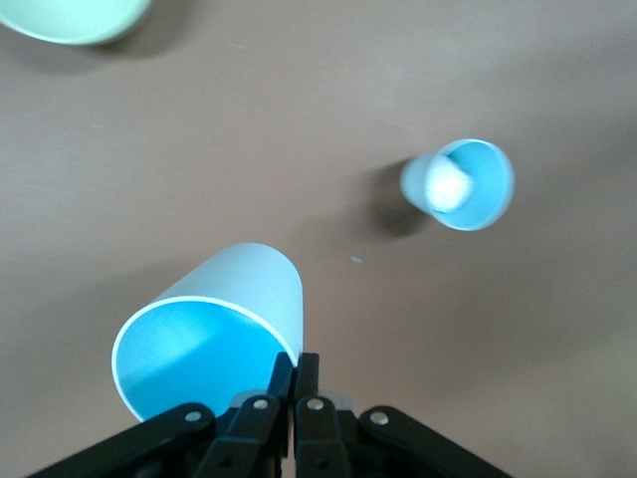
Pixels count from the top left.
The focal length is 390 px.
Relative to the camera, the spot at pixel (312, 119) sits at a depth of 36.8 cm.
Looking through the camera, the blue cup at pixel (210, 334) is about 21.6 cm away.
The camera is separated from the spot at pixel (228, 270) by 17.6 cm.
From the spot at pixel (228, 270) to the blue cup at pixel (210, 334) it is 5.9 cm.
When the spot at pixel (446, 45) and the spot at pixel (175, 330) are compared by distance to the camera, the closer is the spot at pixel (175, 330).
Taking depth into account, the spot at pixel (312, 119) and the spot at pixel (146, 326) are 25.7 cm apart.
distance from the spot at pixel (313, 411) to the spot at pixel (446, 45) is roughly 37.9 cm
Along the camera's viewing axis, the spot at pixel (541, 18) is 38.6 cm out.
